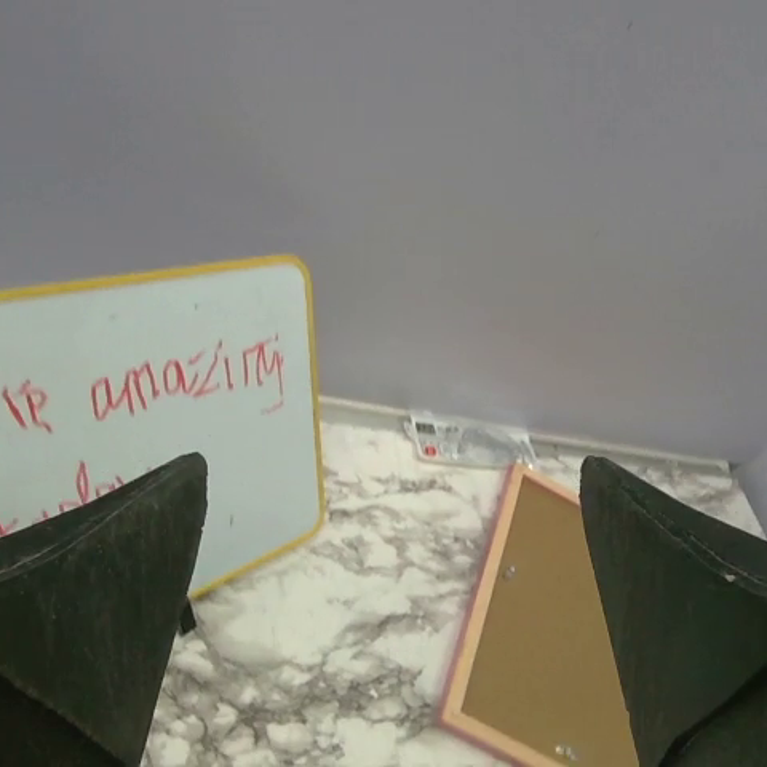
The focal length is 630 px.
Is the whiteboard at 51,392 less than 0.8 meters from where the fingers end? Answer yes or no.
yes

